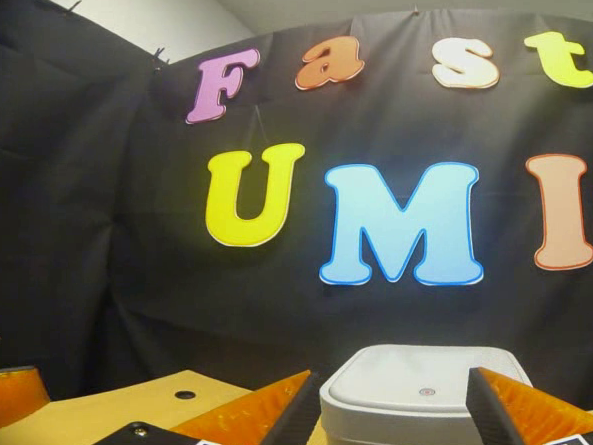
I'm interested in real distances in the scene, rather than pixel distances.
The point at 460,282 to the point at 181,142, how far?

95.9 centimetres

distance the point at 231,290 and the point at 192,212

28.5 centimetres

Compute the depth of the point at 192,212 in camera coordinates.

91.8 centimetres

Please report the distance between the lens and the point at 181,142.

100.8 centimetres

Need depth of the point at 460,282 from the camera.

57.0 centimetres

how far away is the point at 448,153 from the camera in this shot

64.4 centimetres

